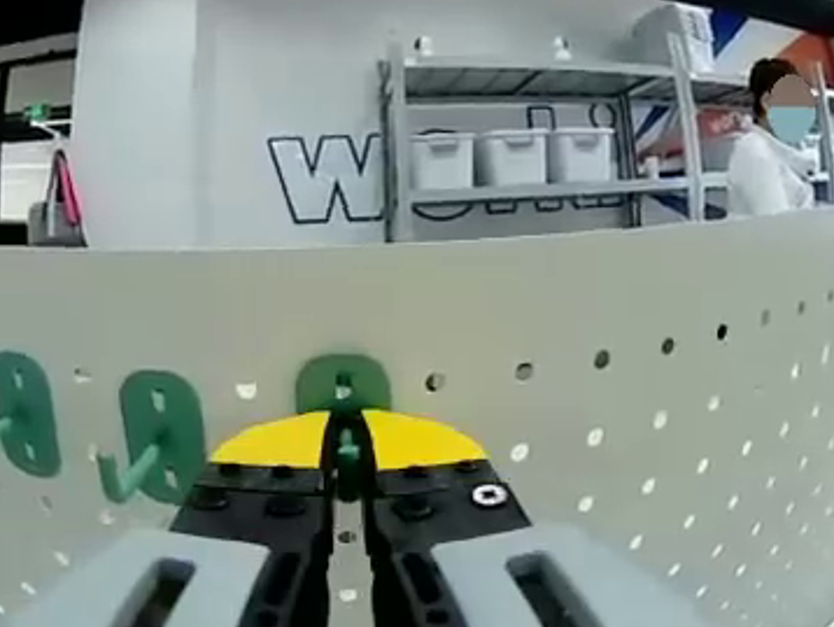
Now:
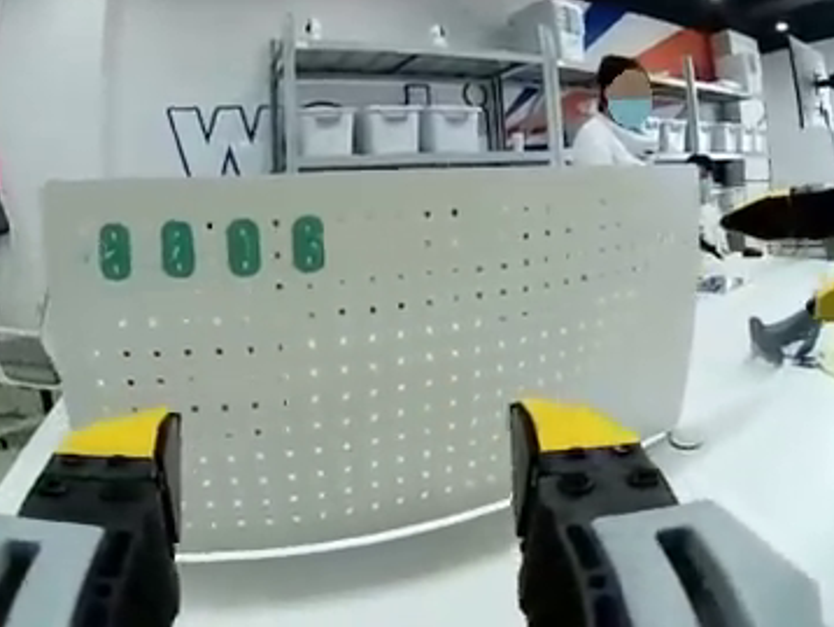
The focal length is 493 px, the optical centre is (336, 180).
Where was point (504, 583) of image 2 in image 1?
out of view
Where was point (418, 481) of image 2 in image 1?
out of view
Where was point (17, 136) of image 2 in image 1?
[103, 170]
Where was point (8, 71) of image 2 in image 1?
[93, 101]
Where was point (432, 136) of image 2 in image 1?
[560, 164]
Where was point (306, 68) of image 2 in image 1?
[416, 92]
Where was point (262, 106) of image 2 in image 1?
[371, 134]
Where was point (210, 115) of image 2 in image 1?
[315, 145]
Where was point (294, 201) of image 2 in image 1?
[304, 336]
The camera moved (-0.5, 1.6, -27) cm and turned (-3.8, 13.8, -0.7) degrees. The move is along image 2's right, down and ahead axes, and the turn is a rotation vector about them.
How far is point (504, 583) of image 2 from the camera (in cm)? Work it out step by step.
Same point in image 1: out of view, so can't triangulate
Depth ≈ 30.9 cm
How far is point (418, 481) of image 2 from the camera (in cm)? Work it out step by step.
Same point in image 1: out of view, so can't triangulate
Depth ≈ 41.1 cm
